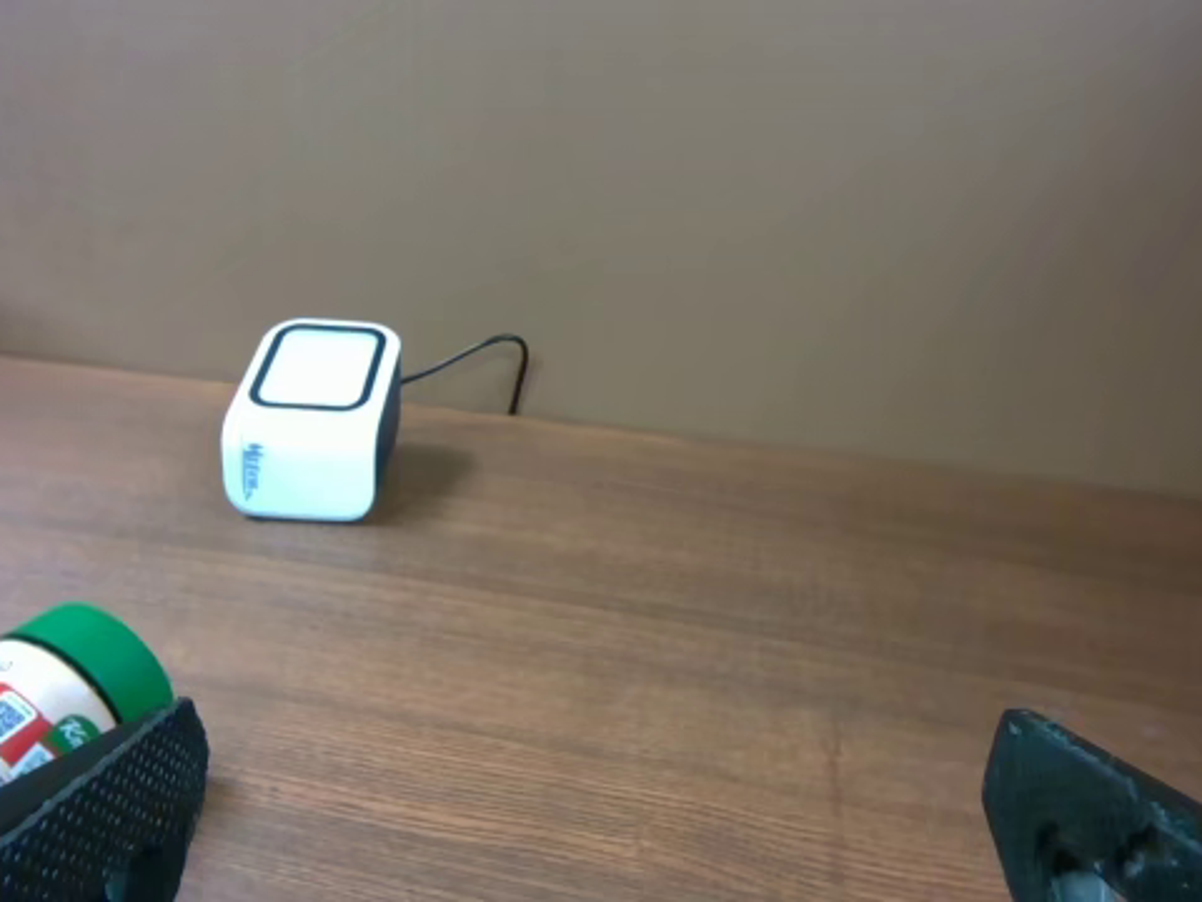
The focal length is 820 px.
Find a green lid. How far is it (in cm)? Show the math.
Position in the image: (78, 630)
Endpoints: (84, 675), (121, 625)
Span in pixels = √((121 − 84)² + (675 − 625)²) = 62 px
Actual span ≈ 2.1 cm
Depth = focal length × actual span / span in pixels = 820 × 2.1 / 62 = 27.8 cm
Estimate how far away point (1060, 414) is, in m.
0.593
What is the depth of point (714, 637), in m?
0.415
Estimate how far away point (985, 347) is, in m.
0.577
